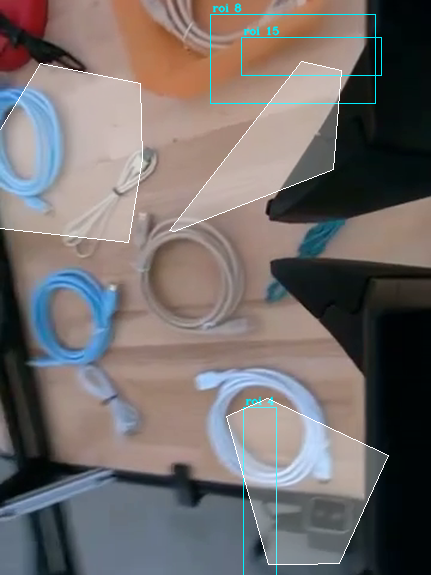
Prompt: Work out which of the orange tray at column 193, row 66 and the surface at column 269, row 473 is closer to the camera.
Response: the orange tray at column 193, row 66

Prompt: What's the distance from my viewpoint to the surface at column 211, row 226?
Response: 43.0 cm

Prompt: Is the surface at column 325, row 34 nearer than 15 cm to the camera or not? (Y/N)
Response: N

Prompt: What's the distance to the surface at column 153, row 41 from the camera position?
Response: 41.4 cm

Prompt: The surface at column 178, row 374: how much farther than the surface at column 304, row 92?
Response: 11.9 cm

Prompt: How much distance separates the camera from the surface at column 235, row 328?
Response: 44.5 cm

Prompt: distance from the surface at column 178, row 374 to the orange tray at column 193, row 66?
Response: 34.6 cm

